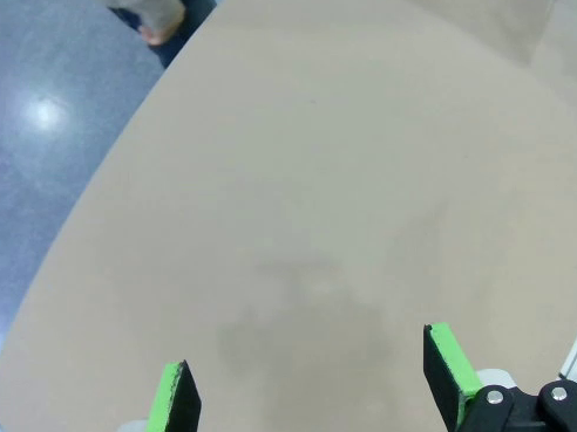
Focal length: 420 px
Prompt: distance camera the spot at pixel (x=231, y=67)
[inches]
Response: The depth is 19 in.

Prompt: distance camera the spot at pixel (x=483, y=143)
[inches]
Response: The depth is 18 in.

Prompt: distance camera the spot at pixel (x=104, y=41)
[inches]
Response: The depth is 59 in.

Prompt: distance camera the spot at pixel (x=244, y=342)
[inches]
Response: The depth is 17 in.

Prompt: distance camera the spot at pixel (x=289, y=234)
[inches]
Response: The depth is 18 in.

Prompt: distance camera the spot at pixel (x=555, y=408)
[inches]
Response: The depth is 3 in.

